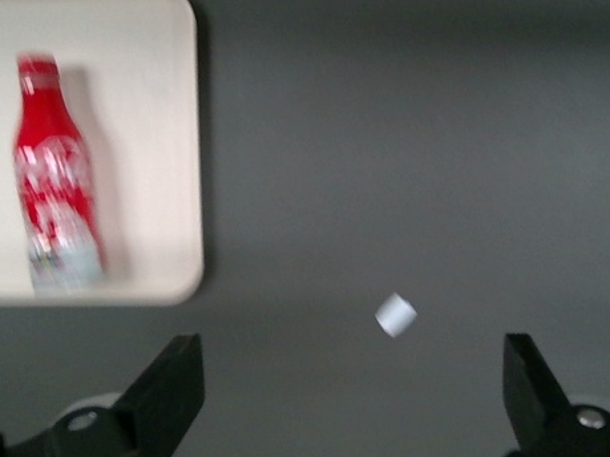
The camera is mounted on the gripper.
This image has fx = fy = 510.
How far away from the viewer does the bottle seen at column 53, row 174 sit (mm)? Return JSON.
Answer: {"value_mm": 405}
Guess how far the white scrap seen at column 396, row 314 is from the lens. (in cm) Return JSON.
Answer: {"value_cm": 43.9}
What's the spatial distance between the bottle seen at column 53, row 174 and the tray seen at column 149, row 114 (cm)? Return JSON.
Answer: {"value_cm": 8.8}
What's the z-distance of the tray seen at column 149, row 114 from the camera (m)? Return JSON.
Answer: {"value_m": 0.443}
